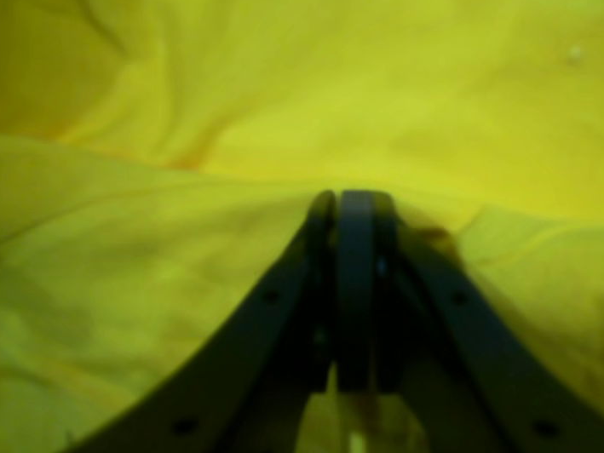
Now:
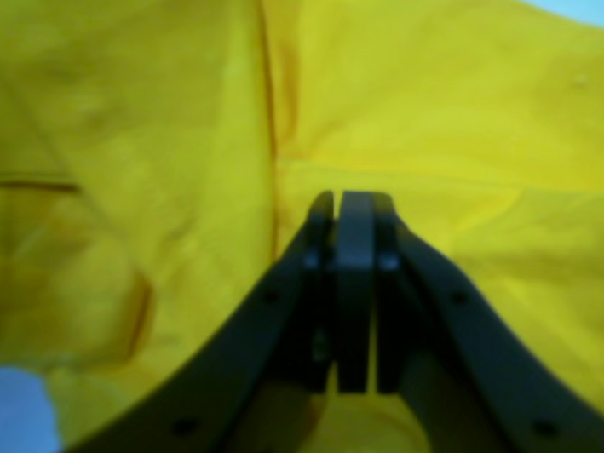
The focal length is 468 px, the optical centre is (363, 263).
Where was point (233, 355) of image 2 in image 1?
on the gripper
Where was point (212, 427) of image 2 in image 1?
on the gripper
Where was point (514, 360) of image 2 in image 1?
on the gripper
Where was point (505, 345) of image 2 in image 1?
on the gripper
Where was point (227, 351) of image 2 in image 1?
on the gripper
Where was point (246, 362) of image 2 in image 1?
on the gripper
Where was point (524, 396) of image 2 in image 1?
on the gripper
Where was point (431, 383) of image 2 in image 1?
on the gripper
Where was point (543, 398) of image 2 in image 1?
on the gripper
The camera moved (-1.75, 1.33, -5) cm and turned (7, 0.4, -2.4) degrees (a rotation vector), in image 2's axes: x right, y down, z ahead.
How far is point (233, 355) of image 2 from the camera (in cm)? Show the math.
Match in image 1: it moves with the camera, so can't triangulate
Estimated depth: about 7.0 cm
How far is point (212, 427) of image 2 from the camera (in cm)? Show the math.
Match in image 1: it moves with the camera, so can't triangulate
Estimated depth: about 5.7 cm
